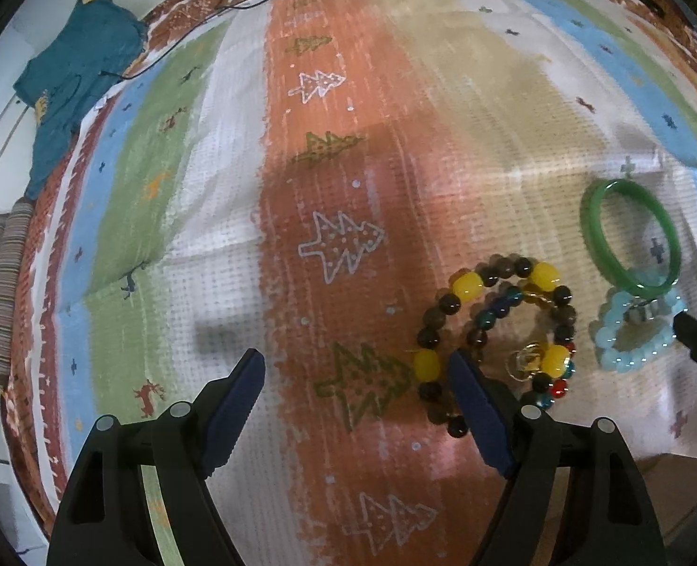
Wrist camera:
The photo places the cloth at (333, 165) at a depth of 0.151 m.
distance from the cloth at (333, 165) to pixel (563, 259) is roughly 0.132 m
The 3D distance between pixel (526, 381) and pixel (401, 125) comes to 0.152 m.
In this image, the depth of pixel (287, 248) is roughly 0.143 m.
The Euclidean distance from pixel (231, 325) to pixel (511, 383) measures 0.136 m.
